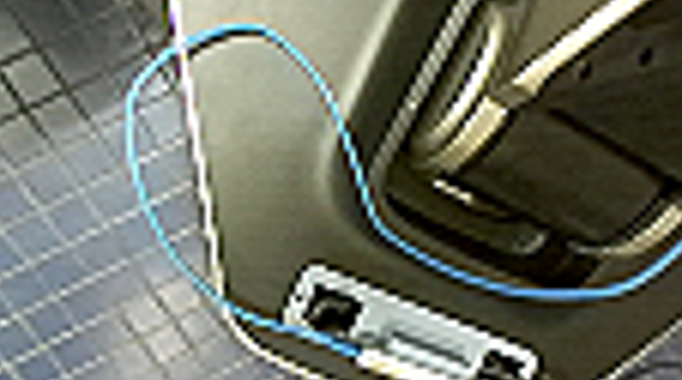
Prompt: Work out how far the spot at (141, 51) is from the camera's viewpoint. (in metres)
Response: 0.666 metres

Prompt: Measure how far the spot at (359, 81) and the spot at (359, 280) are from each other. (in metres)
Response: 0.146 metres

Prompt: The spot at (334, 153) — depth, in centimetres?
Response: 39.1 centimetres

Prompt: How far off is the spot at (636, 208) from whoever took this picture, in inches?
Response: 13.7 inches

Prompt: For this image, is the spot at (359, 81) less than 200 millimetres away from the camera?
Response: nope

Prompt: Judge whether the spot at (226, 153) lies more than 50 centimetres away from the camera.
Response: nope

